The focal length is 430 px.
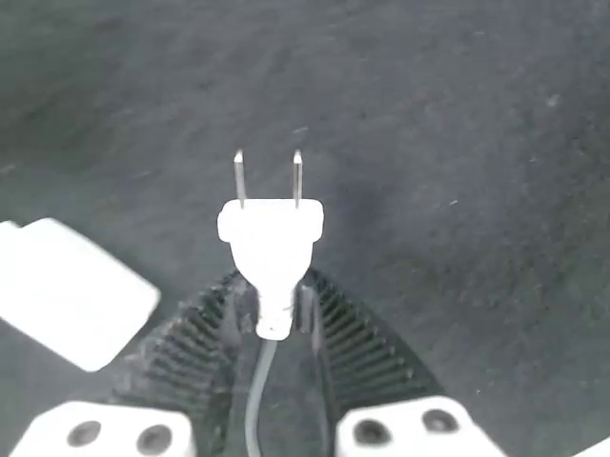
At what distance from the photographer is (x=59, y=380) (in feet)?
0.562

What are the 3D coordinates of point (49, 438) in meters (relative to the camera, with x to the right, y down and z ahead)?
(-0.040, 0.034, 0.068)

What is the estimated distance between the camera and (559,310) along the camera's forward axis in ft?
0.548

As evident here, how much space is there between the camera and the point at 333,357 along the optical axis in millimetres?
93

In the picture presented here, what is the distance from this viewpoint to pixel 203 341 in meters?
0.095

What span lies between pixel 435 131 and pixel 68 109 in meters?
0.117

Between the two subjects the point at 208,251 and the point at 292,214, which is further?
the point at 208,251

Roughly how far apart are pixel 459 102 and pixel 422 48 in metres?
0.021

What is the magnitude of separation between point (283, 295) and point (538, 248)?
9.9cm

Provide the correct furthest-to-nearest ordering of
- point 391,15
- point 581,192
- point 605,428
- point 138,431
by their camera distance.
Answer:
point 605,428 > point 581,192 > point 391,15 > point 138,431

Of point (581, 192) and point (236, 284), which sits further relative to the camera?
point (581, 192)

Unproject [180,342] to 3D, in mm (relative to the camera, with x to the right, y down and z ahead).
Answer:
(-26, 26, 94)

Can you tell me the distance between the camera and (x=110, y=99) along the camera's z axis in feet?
0.444

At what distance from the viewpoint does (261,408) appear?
0.585 feet

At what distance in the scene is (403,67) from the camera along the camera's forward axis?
0.441 ft

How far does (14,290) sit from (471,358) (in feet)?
0.551

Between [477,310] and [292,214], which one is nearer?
[292,214]

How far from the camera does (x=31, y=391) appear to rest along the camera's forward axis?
0.173m

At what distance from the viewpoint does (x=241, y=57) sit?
0.132m

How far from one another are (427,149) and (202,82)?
7.5cm

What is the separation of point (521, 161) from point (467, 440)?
0.345ft

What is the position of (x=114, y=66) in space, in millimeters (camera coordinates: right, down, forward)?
(-56, -47, 132)

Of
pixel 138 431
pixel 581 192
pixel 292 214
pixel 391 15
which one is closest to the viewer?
pixel 138 431
